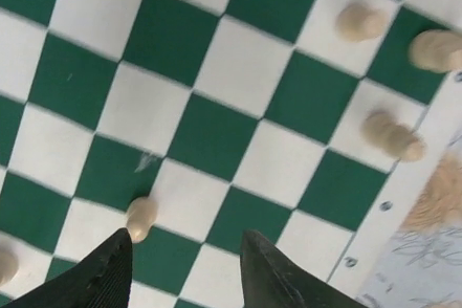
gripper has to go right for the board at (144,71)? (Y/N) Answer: N
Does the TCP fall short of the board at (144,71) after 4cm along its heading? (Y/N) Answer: Y
